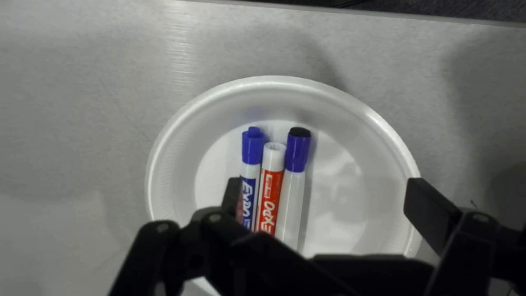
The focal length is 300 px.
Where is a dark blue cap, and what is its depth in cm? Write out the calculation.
Position in the image: (297, 153)
Opposite edges: (294, 171), (300, 127)
Apparent size = sqrt((300 - 294)**2 + (171 - 127)**2) = 44 px
Physical size ~ 3.4 cm
Depth = focal length * physical size / apparent size = 300 * 3.4 / 44 = 23.2 cm
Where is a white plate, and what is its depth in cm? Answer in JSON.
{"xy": [173, 123], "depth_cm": 22.9}
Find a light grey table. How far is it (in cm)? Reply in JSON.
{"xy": [82, 82], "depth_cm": 25.5}
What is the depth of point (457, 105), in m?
0.215
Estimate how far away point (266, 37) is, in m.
0.218
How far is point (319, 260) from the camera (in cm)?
9.6
